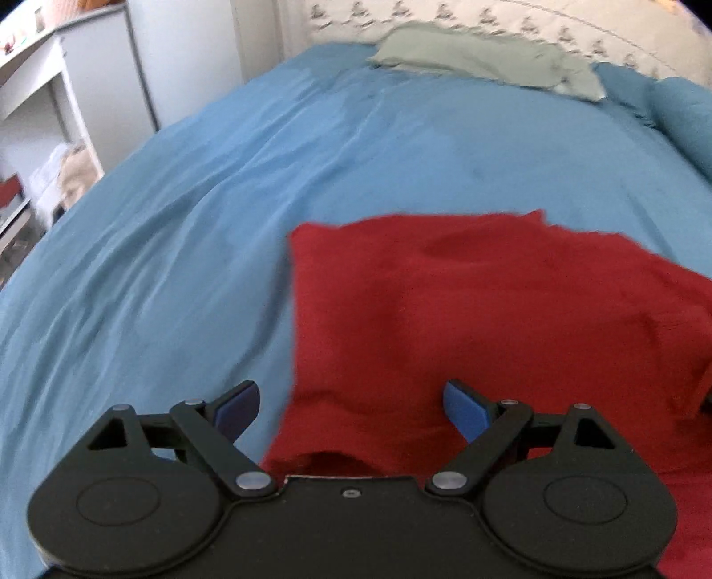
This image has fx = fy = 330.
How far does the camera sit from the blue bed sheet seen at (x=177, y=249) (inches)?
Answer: Around 9.2 in.
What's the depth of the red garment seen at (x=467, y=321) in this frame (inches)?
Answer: About 6.8 in.
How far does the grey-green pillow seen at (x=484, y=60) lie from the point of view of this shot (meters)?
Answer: Maybe 0.615 m.
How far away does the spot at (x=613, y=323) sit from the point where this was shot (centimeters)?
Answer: Around 16.8 cm.
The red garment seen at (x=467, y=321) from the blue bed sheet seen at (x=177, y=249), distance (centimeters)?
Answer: I get 22.0 cm.
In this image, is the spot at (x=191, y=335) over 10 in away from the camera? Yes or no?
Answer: no
